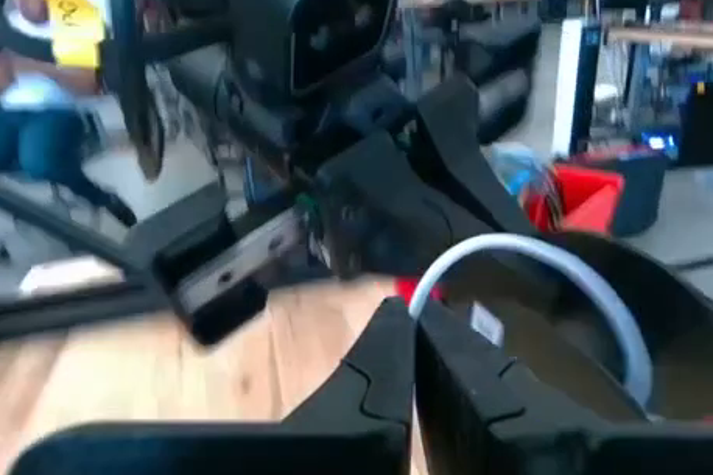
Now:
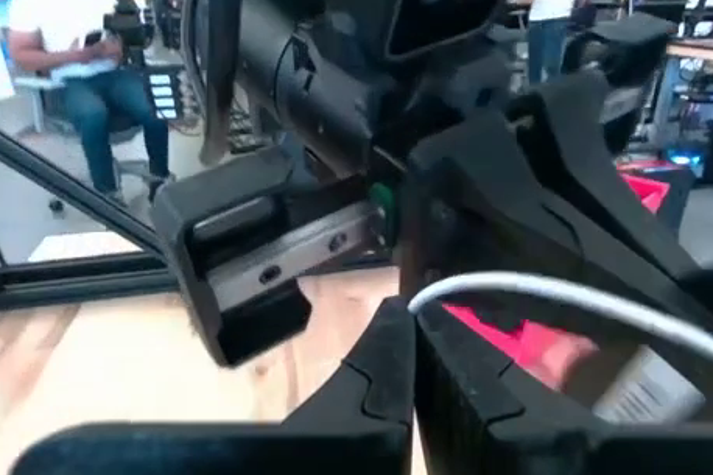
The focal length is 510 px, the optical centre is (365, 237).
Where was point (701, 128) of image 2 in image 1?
[674, 111]
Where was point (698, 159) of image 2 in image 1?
[672, 141]
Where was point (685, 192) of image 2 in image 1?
[660, 174]
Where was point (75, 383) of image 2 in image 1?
[68, 409]
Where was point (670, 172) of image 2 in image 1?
[643, 155]
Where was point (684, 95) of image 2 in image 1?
[655, 80]
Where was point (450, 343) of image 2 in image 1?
on the gripper
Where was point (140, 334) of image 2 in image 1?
[129, 356]
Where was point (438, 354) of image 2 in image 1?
on the gripper
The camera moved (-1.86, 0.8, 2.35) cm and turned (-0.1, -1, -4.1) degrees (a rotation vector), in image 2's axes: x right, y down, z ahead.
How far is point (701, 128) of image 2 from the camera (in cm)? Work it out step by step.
Same point in image 1: (674, 111)
Lens distortion: small
With the camera's turn undone = (674, 111) rotated by (0.1, 1, 4.1) degrees = (695, 132)
Shift in x = 695 − 701 = -6 px, too small to triangulate
Estimated depth ≈ 278.6 cm
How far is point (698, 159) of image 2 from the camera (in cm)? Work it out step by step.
Same point in image 1: (672, 141)
Lens distortion: small
With the camera's turn undone = (672, 141) rotated by (0.1, 1, 4.1) degrees = (691, 162)
Shift in x = 691 − 698 = -7 px, too small to triangulate
Estimated depth ≈ 274.1 cm
